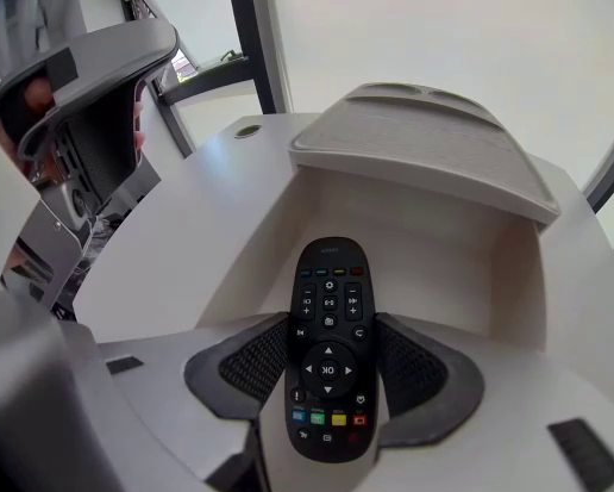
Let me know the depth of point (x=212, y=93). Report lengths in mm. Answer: ~728 mm
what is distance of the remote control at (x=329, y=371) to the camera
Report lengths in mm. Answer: ~93 mm
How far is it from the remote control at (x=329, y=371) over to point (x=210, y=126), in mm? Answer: ~1336 mm
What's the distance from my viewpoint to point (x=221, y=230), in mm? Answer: ~202 mm
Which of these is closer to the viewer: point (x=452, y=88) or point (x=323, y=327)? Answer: point (x=323, y=327)
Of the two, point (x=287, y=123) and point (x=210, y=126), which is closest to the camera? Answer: point (x=287, y=123)
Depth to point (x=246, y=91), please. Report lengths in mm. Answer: ~664 mm
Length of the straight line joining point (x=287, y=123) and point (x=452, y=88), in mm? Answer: ~594 mm
